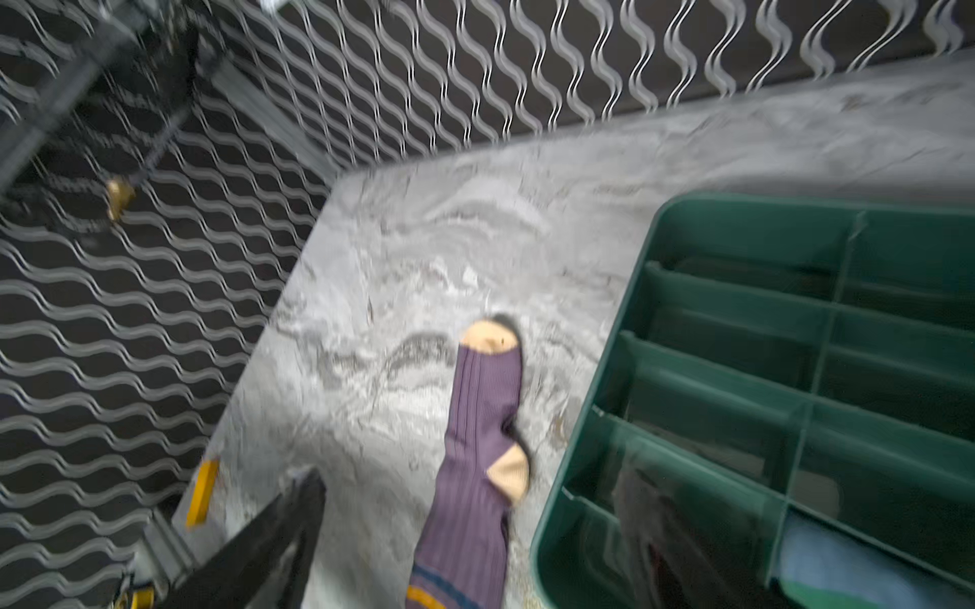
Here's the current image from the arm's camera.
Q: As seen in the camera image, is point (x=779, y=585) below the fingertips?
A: yes
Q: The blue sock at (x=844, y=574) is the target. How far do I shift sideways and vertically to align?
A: right: 8 in and down: 4 in
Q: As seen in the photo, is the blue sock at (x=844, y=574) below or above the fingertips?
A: below
